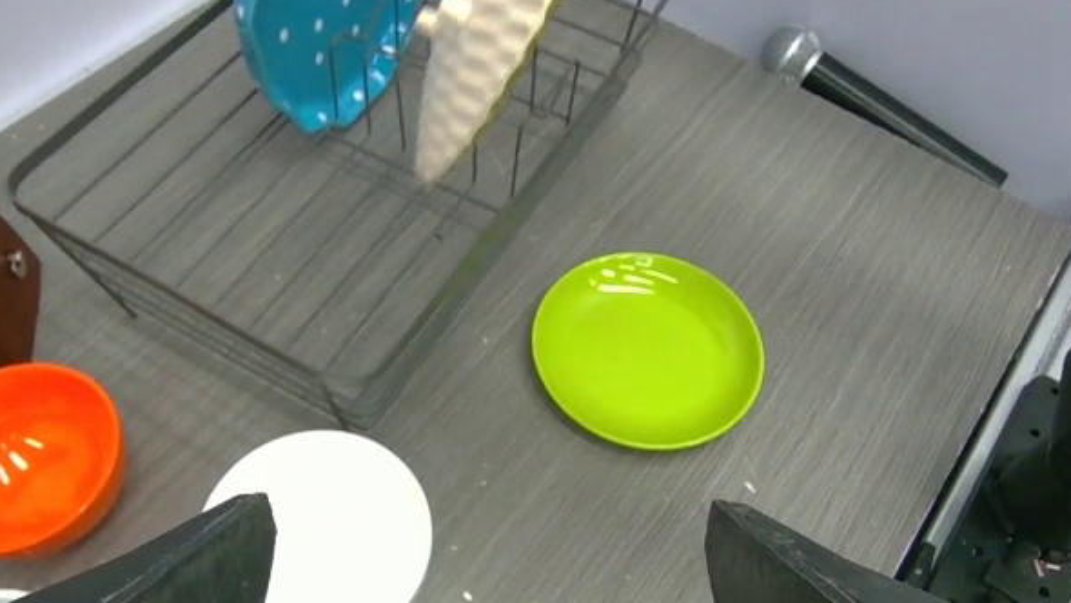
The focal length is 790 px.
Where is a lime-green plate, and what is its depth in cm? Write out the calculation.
Location: (647, 342)
Edge pixels: (532, 351), (763, 351)
Size in pixels = 763 - 532 = 231 px
True size ≈ 15.2 cm
Depth = focal length * true size / size in pixels = 790 * 15.2 / 231 = 52.0 cm
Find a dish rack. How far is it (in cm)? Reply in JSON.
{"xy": [262, 233], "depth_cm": 56.3}
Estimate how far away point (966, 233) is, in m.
0.595
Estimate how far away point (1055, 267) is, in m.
0.582
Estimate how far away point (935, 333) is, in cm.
54.9
